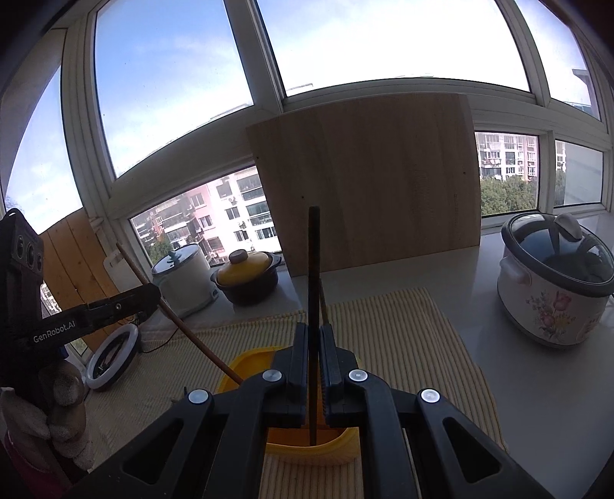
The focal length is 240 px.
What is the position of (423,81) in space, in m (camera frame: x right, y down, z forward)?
(0.307, -0.493, 0.428)

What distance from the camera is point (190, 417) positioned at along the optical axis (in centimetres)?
5.4

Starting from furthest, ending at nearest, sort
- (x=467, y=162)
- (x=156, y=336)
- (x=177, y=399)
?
(x=156, y=336) > (x=467, y=162) > (x=177, y=399)

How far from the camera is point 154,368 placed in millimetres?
433

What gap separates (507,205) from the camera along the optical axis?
580 mm

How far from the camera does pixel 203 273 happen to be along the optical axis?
2.012ft

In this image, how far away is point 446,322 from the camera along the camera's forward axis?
36.6 cm

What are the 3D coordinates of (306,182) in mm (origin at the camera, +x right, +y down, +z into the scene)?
(-4, -194, 525)

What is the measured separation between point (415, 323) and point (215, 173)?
601 mm

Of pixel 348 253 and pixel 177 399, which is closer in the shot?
pixel 177 399

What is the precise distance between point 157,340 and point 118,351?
16.4cm

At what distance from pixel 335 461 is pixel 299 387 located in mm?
217

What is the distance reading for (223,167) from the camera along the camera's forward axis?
56.2cm

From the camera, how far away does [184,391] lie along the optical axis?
0.365 meters

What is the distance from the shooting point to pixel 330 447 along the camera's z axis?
139 millimetres

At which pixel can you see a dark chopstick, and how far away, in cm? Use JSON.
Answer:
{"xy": [314, 261], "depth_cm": 10.4}

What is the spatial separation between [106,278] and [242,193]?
57.1cm

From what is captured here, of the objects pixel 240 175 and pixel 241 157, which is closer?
pixel 241 157
